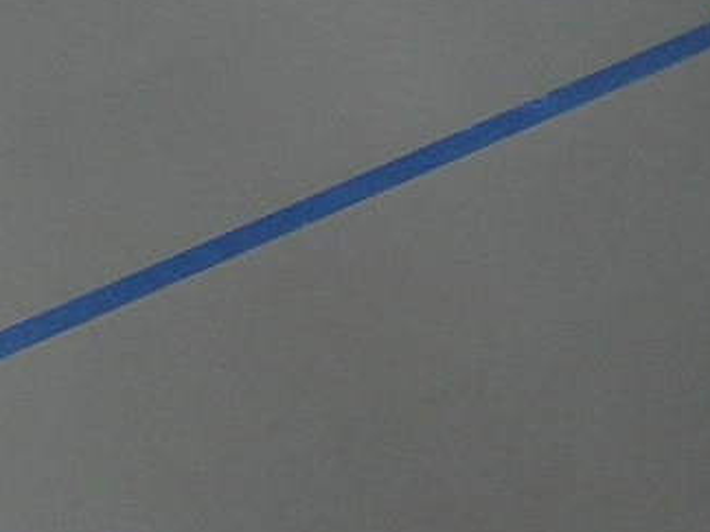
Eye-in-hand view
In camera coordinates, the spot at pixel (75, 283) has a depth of 15.4 in.
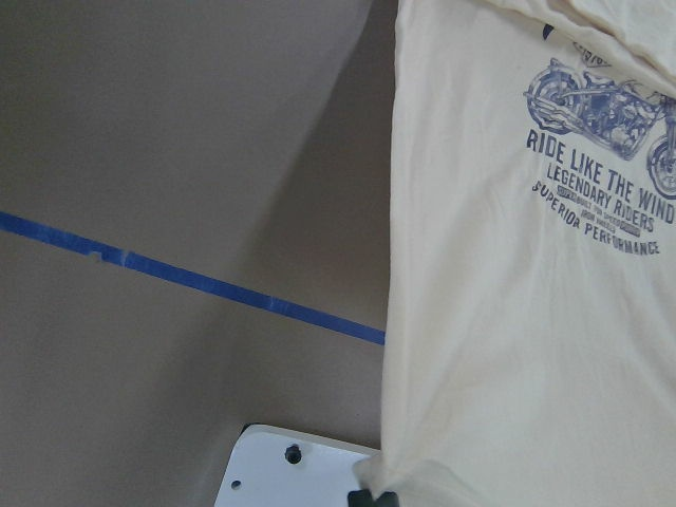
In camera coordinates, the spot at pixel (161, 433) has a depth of 12.3 in.
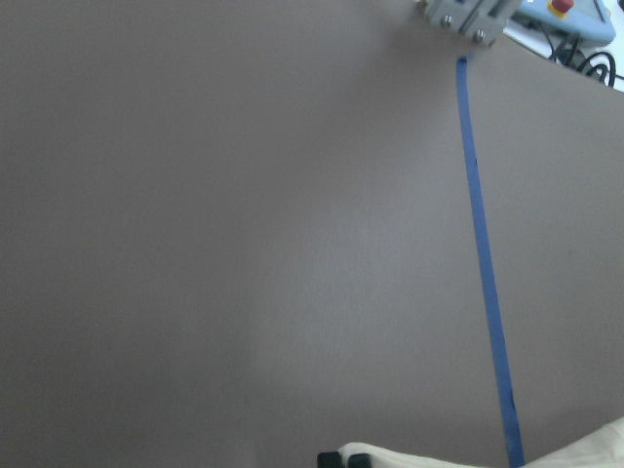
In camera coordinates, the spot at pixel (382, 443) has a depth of 8.0 in.
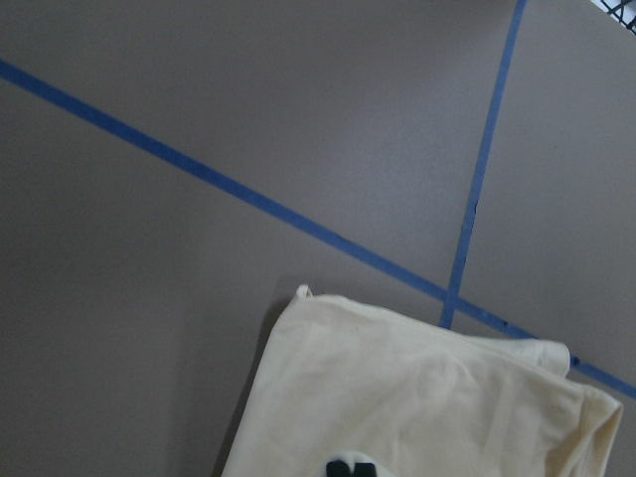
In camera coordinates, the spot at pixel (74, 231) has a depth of 10.5 in.
